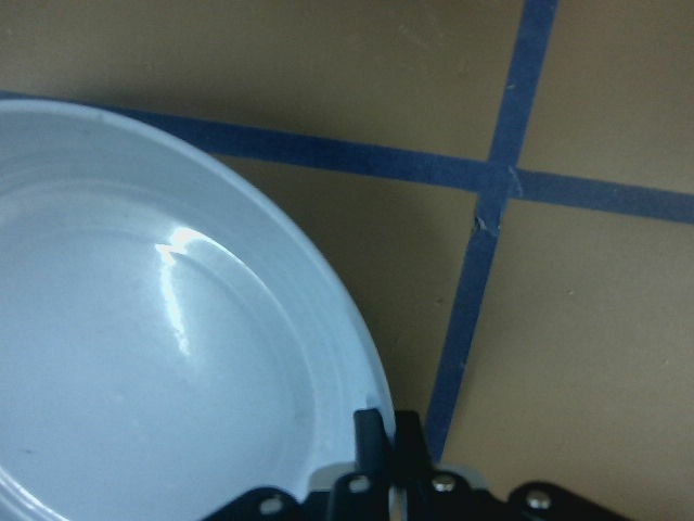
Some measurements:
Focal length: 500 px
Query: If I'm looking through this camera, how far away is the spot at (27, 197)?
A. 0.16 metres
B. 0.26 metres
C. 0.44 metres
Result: A
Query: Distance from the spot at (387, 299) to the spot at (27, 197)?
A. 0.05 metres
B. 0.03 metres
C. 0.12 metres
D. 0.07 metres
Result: C
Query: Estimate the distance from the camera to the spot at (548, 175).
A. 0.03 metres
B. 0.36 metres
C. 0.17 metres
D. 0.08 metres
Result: C
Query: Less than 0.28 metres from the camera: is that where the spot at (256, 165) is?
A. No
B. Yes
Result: B
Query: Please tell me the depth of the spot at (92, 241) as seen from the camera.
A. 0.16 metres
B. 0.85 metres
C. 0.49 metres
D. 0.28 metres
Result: A
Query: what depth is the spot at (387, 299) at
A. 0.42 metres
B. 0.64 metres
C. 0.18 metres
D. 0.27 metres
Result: C
